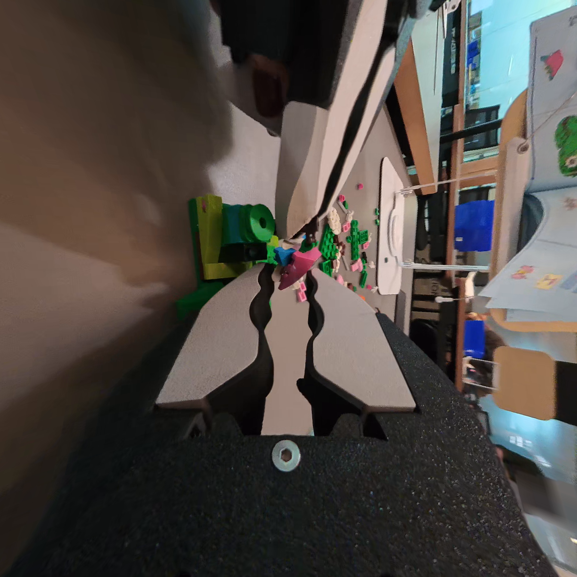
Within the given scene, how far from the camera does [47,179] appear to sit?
0.265 ft

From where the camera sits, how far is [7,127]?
73mm

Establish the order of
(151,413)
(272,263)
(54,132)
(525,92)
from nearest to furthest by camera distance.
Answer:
(151,413), (54,132), (272,263), (525,92)

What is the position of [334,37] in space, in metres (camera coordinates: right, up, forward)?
(0.012, 0.067, 0.065)

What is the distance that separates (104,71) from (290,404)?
22.2 cm

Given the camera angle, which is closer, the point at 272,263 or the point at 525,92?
the point at 272,263

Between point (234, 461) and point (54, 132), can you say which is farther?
point (54, 132)

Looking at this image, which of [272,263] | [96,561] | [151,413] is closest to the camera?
[96,561]

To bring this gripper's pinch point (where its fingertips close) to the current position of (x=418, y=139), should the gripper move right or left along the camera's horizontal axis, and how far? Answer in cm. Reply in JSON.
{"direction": "right", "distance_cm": 24.7}

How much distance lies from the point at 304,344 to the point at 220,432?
6.50 inches

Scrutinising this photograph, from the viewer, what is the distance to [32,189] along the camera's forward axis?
78mm

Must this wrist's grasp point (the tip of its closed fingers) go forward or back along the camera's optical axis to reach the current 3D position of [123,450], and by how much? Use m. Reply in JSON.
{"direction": "back", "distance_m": 0.090}

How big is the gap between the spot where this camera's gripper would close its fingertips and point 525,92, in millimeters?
399

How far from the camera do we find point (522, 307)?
360 millimetres

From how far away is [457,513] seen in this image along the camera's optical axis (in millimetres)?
42

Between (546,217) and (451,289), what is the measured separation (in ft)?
5.284

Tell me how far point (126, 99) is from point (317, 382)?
13.1 centimetres

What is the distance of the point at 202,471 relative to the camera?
47 millimetres

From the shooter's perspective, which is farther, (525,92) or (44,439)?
(525,92)

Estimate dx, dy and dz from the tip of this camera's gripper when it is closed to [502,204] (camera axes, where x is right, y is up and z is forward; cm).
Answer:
(29.1, 10.4, 18.7)

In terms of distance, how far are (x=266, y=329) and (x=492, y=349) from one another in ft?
7.045

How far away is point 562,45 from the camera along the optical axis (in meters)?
0.274

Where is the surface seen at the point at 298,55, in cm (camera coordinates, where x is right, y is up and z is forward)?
(0.3, 7.0, 7.2)

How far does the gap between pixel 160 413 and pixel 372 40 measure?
13.0 centimetres

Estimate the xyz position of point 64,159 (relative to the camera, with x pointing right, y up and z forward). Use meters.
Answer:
(-0.078, 0.045, 0.084)

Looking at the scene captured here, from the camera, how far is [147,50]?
10.4cm

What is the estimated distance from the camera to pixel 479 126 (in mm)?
1504
